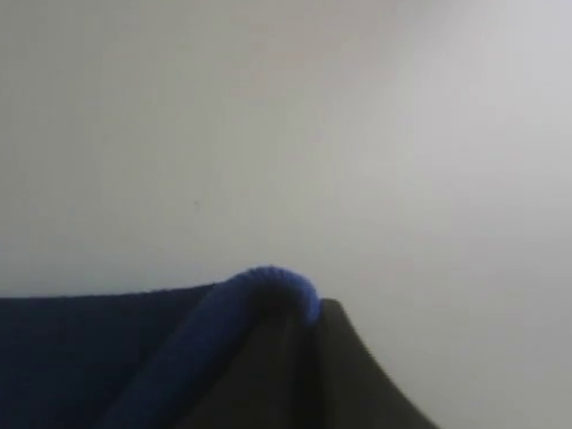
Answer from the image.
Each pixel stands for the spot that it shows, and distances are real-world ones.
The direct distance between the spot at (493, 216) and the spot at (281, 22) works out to 9.7 cm.
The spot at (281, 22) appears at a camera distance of 18.9 cm.
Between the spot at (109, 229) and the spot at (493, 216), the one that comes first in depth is the spot at (109, 229).
